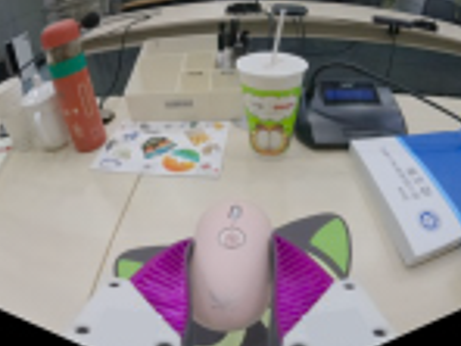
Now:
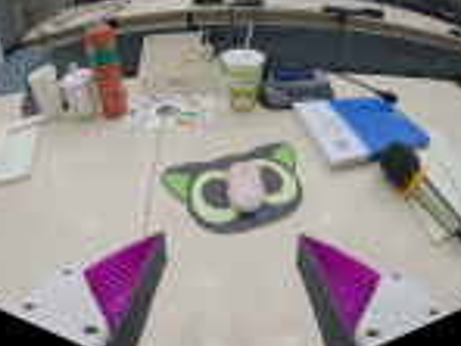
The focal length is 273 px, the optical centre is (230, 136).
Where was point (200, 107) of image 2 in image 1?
[206, 143]
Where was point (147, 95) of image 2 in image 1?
[138, 120]
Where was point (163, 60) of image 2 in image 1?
[163, 72]
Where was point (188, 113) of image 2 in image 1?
[185, 153]
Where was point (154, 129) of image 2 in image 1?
[131, 174]
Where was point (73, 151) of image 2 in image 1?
[26, 193]
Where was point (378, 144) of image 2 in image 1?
out of view
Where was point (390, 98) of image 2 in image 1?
out of view
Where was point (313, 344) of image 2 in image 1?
out of view
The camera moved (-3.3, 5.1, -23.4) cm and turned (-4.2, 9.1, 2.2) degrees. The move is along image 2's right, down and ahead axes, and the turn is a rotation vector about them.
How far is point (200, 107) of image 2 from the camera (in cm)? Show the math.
Same point in image 1: (206, 143)
Lens distortion: small
Corrected for the turn = (206, 143) rotated by (4.2, -9.1, -2.2) degrees = (161, 125)
Disparity in x = 161 - 200 = -39 px
Pixels from centre = 161 - 230 = -69 px
Depth = (focal length * move right - pixels from centre * move ahead) / disparity = (273 * (-3.3) - (-69) * (-23.4)) / (-39) = (-900.9 - 1614.6) / (-39) = -2515.5 / (-39) = 64.5 cm
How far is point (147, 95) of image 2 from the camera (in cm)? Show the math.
Same point in image 1: (138, 120)
Lens distortion: small
Corrected for the turn = (138, 120) rotated by (4.2, -9.1, -2.2) degrees = (85, 103)
Disparity in x = 85 - 147 = -62 px
Pixels from centre = 85 - 230 = -145 px
Depth = (focal length * move right - pixels from centre * move ahead) / disparity = (273 * (-3.3) - (-145) * (-23.4)) / (-62) = (-900.9 - 3393) / (-62) = -4293.9 / (-62) = 69.3 cm
